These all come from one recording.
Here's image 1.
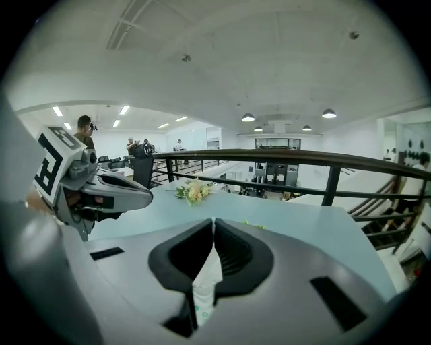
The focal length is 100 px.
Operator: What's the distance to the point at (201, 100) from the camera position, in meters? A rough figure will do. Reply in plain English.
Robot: 3.3 metres from the camera.
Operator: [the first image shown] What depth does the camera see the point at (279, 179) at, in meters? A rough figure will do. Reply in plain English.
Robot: Its depth is about 6.4 metres.
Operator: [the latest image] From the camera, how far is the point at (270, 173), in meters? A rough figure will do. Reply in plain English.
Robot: I'd estimate 6.7 metres.
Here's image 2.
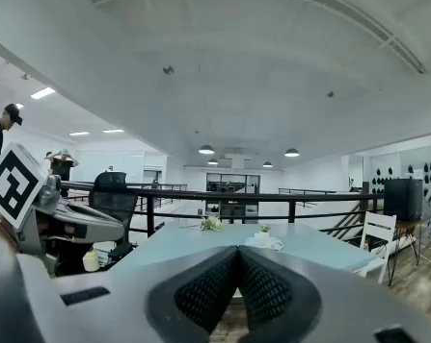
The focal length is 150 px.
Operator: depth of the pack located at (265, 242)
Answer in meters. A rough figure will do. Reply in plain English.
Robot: The pack located at (265, 242) sits about 0.7 metres away.
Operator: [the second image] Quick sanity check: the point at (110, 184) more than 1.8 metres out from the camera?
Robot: No.
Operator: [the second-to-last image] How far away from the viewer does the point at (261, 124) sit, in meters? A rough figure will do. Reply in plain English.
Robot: The camera is 5.4 metres from the point at (261, 124).
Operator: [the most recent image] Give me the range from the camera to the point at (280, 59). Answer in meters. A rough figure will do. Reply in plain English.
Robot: 2.2 metres or so.
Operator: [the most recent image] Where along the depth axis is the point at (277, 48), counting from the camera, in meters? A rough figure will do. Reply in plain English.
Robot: It's 2.0 metres away.
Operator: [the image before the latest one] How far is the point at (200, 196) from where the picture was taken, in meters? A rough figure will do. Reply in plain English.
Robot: That's 0.5 metres.
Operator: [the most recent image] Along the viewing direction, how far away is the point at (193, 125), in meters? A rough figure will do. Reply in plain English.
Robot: I'd estimate 5.2 metres.
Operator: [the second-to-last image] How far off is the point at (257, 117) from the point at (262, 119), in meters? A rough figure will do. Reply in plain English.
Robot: About 0.3 metres, straight-line.
